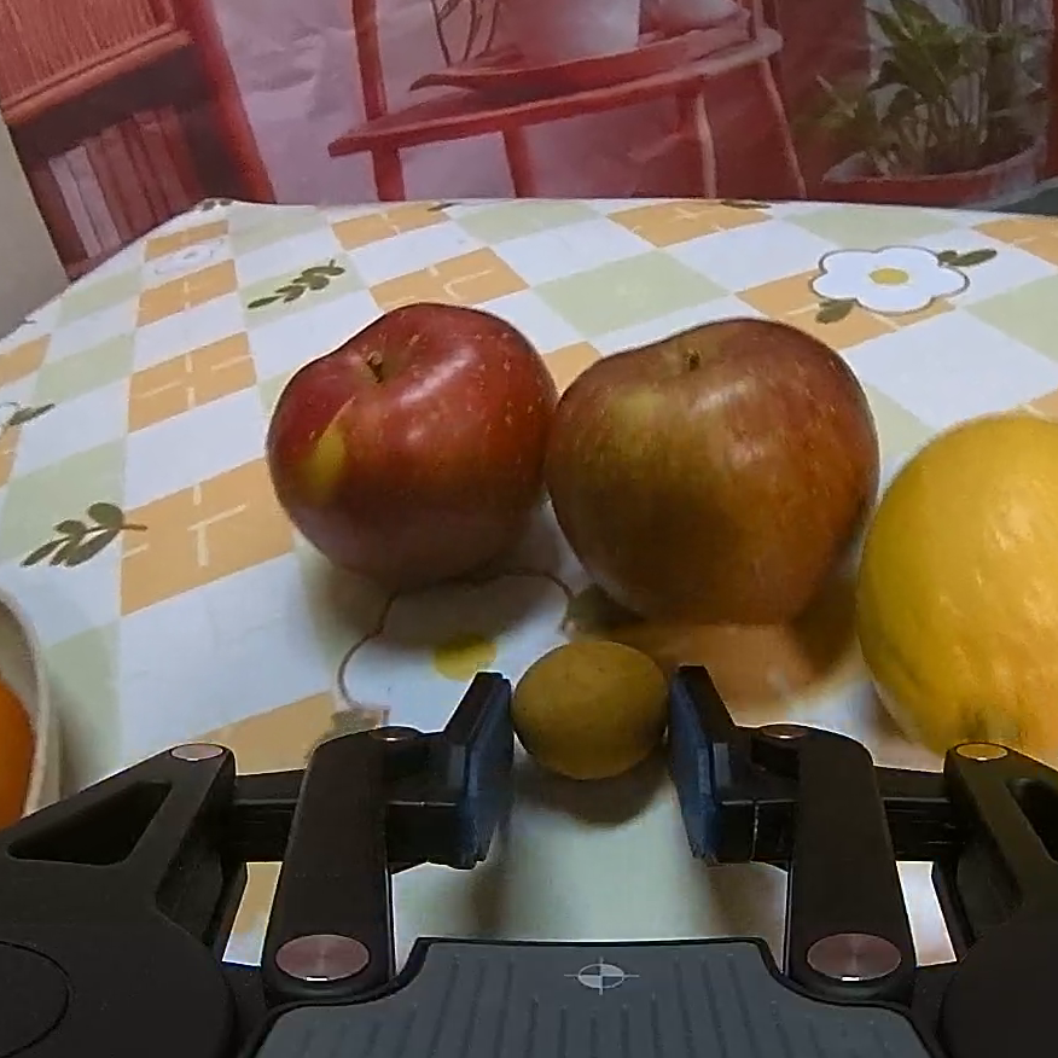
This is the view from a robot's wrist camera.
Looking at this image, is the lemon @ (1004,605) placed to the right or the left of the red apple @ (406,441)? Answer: right
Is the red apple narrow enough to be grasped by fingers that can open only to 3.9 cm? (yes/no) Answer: no
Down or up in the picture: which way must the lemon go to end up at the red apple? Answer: up
